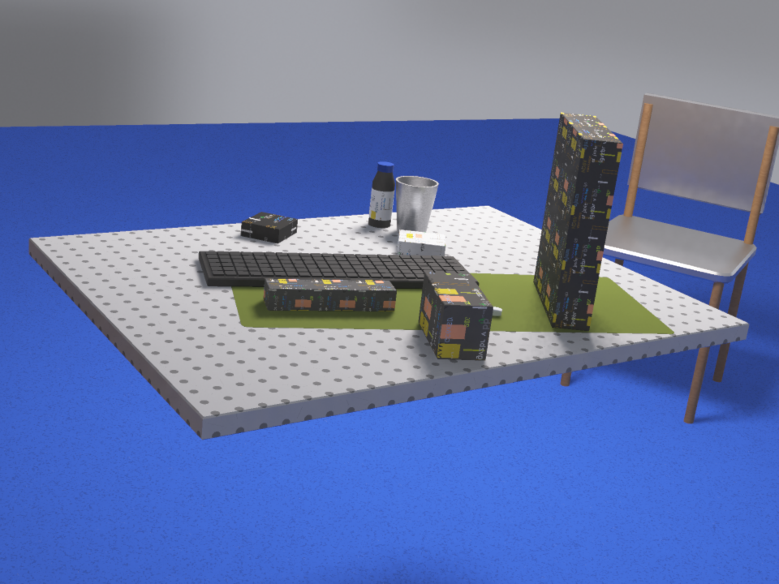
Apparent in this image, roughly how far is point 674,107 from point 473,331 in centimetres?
211.2

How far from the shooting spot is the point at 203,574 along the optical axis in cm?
221.9

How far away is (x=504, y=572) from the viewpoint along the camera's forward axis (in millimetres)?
2344

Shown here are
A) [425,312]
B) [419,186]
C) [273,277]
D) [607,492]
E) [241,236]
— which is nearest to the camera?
[425,312]

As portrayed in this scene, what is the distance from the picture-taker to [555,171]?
173.2 centimetres

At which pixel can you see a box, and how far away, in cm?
(329, 295), 159.5 cm

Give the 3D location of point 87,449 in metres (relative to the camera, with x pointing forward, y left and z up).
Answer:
(2.644, 0.729, -0.381)

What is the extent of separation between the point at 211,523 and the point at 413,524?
0.453 m

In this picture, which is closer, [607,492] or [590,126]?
[590,126]

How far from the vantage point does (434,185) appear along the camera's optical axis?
2019mm

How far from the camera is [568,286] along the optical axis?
1.617 meters

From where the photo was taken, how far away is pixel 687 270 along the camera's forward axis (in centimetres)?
304.3

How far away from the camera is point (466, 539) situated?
2448 mm

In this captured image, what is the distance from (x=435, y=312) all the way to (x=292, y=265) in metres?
0.323

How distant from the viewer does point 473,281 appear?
155.2 cm

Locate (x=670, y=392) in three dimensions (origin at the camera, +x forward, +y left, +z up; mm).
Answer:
(3358, -861, -309)

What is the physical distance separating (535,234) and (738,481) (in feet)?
3.750

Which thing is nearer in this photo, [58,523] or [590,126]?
[590,126]
